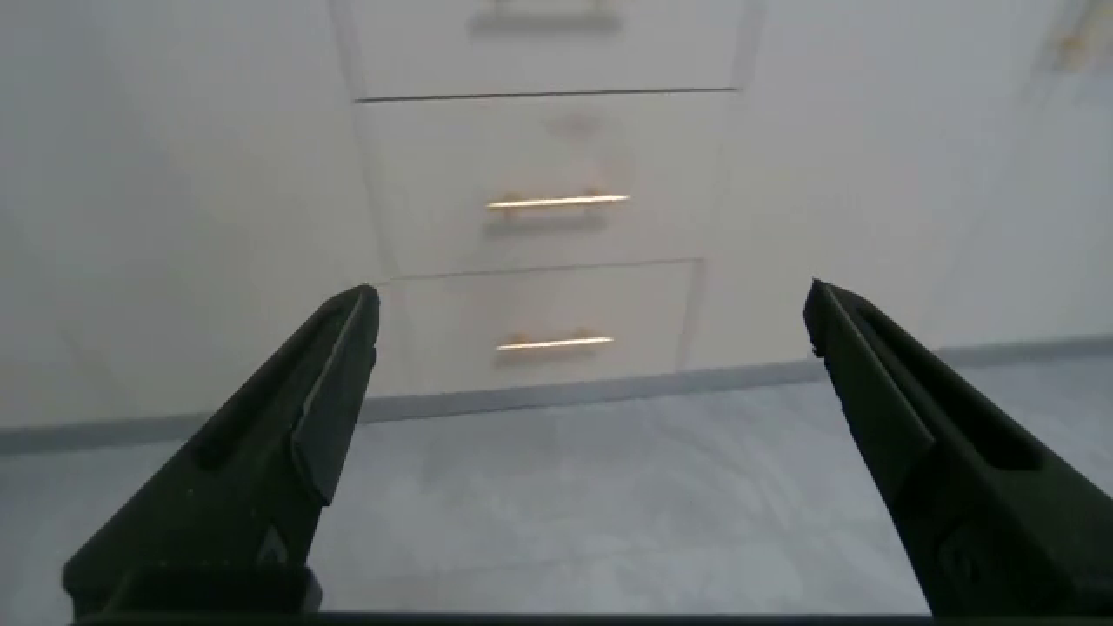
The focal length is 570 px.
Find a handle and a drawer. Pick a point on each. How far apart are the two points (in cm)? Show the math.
Handle: pixel (519, 345), depth ≈ 81.5 cm
Drawer: pixel (461, 153), depth ≈ 62.6 cm
Gap in the image plane ≈ 22.8 cm
Depth gap = 81.5 - 62.6 = 18.9 cm
Straight-line distance = sqrt(gap in the image plane^2 + depth gap^2) = sqrt(22.8^2 + 18.9^2) = 29.6 cm
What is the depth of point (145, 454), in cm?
87.1
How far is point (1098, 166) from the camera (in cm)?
76.7
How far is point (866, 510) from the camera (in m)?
0.836
